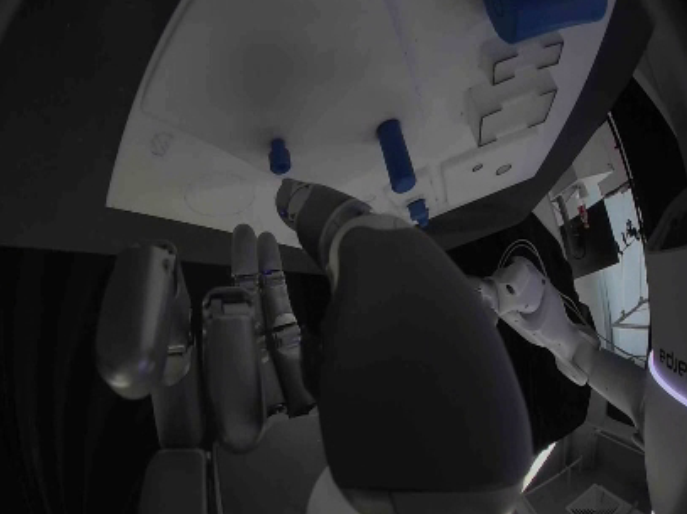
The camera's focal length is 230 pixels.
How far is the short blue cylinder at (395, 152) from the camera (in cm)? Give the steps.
Physical size ≈ 3.8 cm
Opposite edges: (387, 120), (405, 190)
Size in the image = √((405 − 387)² + (190 − 120)²) = 72 px
Depth = focal length × physical size ÷ size in the image = 230 × 3.8 ÷ 72 = 12.1 cm
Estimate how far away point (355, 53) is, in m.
0.084
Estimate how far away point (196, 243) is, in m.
0.245
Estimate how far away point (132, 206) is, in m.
0.144
